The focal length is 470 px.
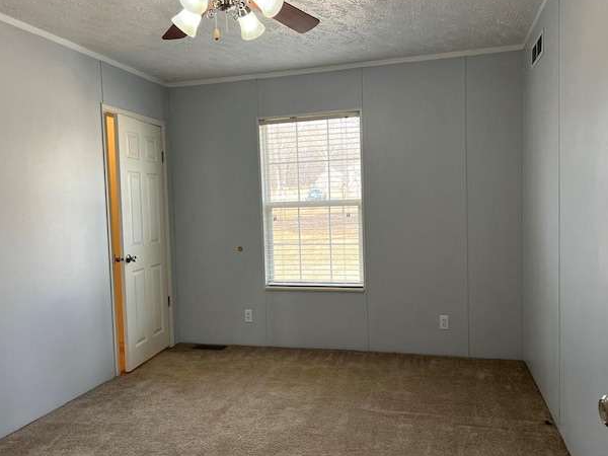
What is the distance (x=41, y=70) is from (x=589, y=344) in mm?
3484

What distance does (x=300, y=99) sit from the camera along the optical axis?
4.15 m

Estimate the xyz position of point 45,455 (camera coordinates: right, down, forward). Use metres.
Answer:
(-1.42, 1.25, 2.57)

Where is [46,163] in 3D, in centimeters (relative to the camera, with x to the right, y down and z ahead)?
(-169, -42, 308)

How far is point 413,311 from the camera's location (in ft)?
13.1

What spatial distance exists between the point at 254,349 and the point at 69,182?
2121mm

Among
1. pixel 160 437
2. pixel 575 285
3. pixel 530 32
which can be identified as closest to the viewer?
pixel 575 285

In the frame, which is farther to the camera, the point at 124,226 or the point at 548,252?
the point at 124,226

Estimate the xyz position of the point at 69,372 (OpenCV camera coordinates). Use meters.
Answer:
(-1.64, 1.01, 3.28)

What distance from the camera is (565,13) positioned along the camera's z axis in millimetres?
2339

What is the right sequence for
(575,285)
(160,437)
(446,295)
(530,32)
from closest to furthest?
1. (575,285)
2. (160,437)
3. (530,32)
4. (446,295)

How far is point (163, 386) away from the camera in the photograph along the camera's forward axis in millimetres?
3509

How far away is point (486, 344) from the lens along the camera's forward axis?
385cm

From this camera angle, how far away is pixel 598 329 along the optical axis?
6.21 feet

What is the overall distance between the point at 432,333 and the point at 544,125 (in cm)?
192

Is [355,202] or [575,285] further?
[355,202]

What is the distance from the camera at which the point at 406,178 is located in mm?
3943

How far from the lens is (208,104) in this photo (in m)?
4.38

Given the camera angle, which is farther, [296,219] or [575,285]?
[296,219]

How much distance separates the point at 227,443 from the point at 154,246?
2129 mm

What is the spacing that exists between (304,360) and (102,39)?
289cm

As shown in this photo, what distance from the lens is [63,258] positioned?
10.6ft

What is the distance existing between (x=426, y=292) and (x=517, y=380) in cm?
96
